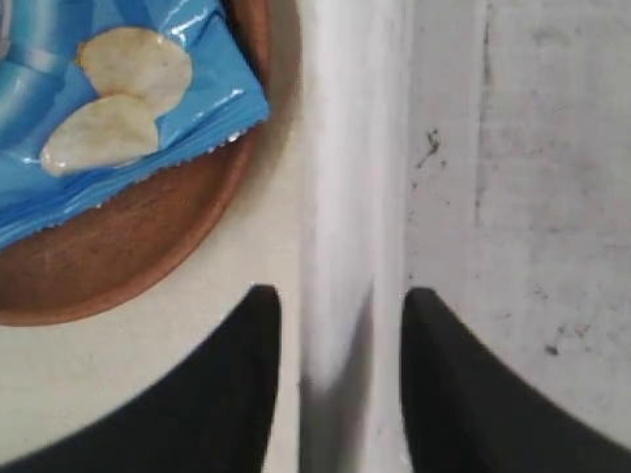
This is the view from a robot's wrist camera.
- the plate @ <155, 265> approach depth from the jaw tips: 4.6 centimetres
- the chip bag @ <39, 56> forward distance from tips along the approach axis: 4.0 centimetres
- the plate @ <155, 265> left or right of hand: left
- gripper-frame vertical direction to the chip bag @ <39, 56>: up
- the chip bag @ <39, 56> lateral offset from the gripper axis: 6.2 centimetres to the left
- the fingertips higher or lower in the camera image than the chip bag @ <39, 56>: lower
